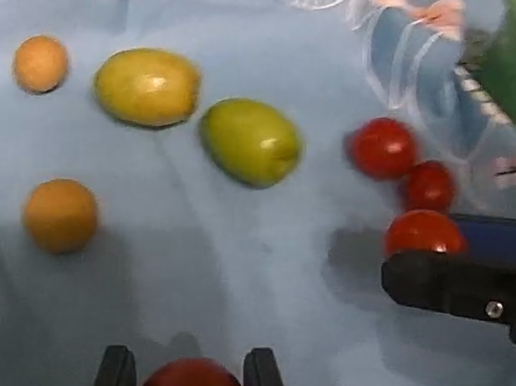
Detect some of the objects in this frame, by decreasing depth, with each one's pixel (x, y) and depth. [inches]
- small yellow round fruit: [40, 63]; 8.3 in
- yellow-green oval fruit: [149, 88]; 8.0 in
- yellow-green oval fruit: [250, 140]; 7.8 in
- small yellow round fruit: [61, 215]; 6.7 in

